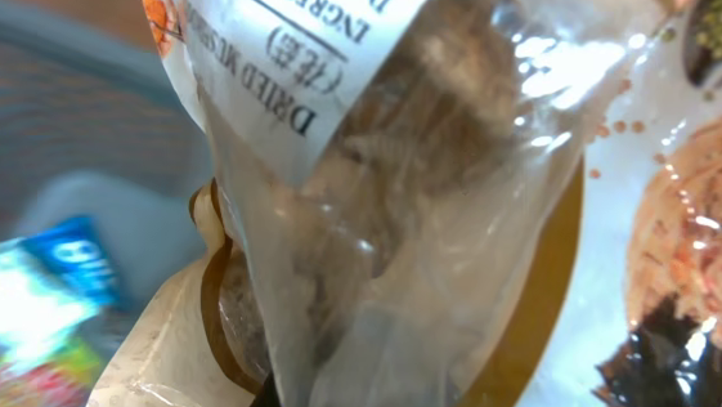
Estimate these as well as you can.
Distance of the spot at pixel [72, 156] relative to the spot at pixel [80, 79]? Give it in m. 0.106 metres
Range to the spot at pixel [72, 156]? Give it in m. 0.517 metres
What's the camera's distance to the spot at pixel [71, 141]? Give it in m. 0.523 metres
What depth does the camera see the spot at pixel [45, 119] at? Give it in m. 0.522 metres
Please estimate how far the spot at pixel [80, 135] lies from the spot at pixel [45, 119]. Give it in m. 0.046 metres
What's the distance to the spot at pixel [157, 269] from the camera position? Give it in m. 0.484 metres
Depth to the spot at pixel [80, 79], please. Give it in m. 0.542 metres
What distance separates the spot at pixel [40, 71] from the camera? Give it in m. 0.532 metres
